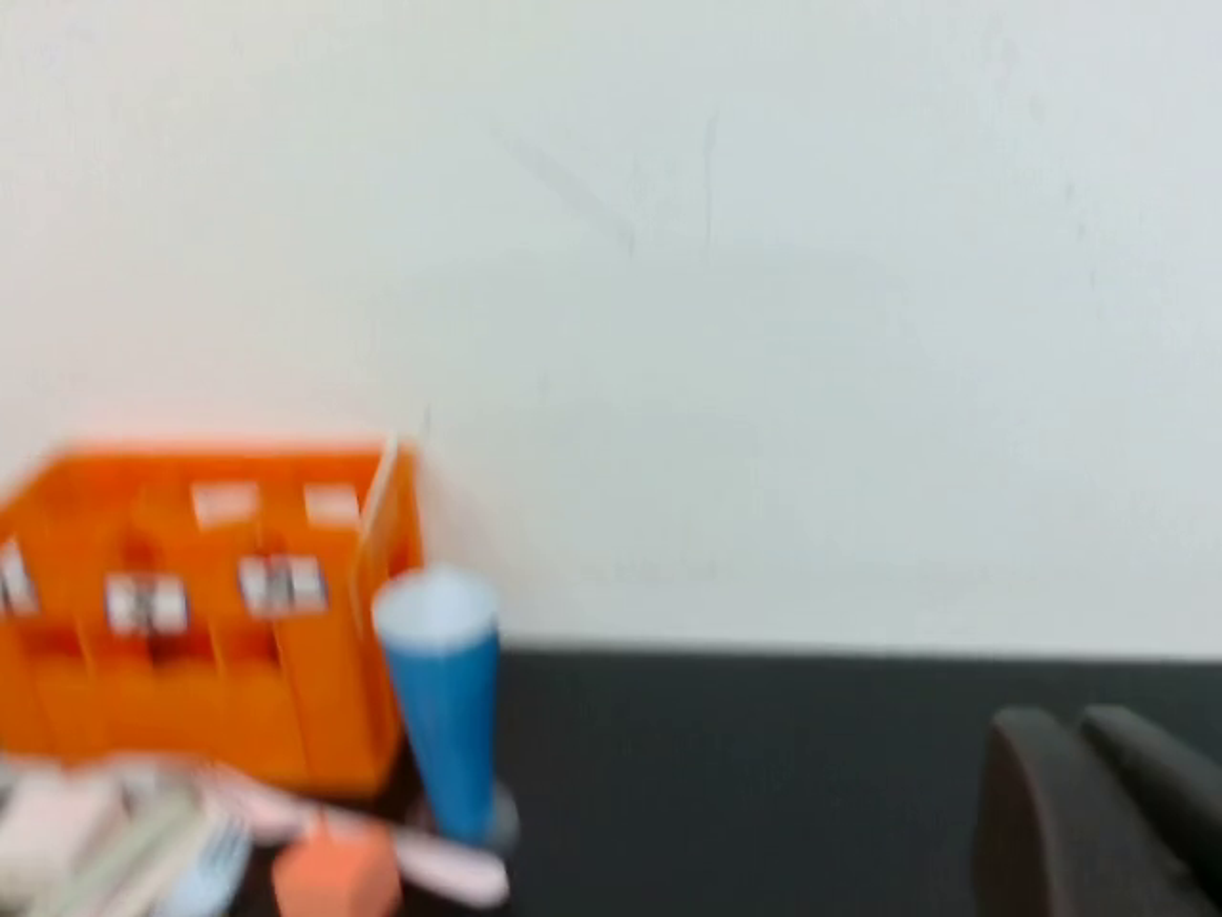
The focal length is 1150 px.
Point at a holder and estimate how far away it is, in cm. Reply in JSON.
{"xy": [189, 593], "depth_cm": 53.7}
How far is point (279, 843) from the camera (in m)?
0.552
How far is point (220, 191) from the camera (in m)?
0.589
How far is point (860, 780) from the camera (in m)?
0.578
